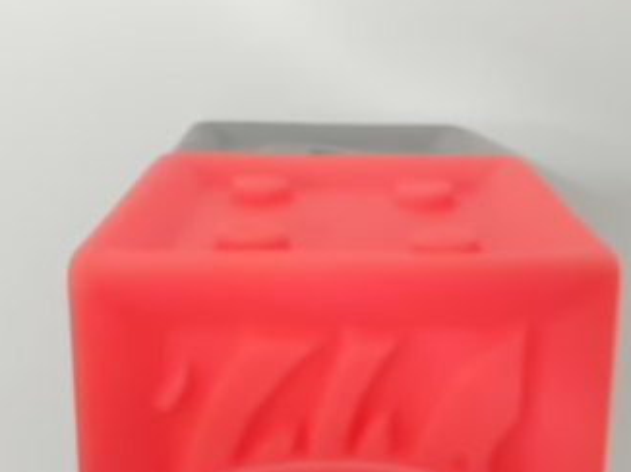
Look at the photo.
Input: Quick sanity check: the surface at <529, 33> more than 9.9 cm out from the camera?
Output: yes
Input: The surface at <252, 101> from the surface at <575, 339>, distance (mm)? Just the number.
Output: 113
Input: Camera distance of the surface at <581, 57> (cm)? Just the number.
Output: 19.2
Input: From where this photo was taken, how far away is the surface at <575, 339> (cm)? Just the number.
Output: 9.7
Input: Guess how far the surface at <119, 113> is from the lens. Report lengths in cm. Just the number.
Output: 19.8
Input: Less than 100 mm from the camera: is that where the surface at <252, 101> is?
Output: no
